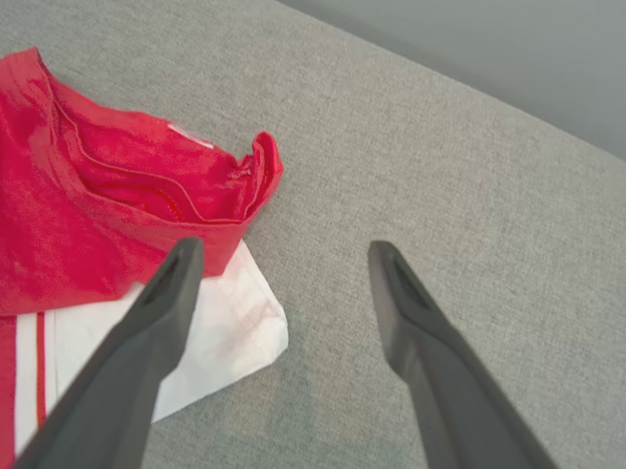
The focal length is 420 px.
How far is the spot at 512,231 to the spot at 319,363, in cm?
14.1cm
If I'm looking through this camera, how far away is the spot at 581,427, in cm?
23.9cm
How far does the camera sit from the spot at 512,231, in cm?
26.0cm
How far apart are the spot at 217,125 and the spot at 581,427 in real space, point to point, in cm?
25.9cm
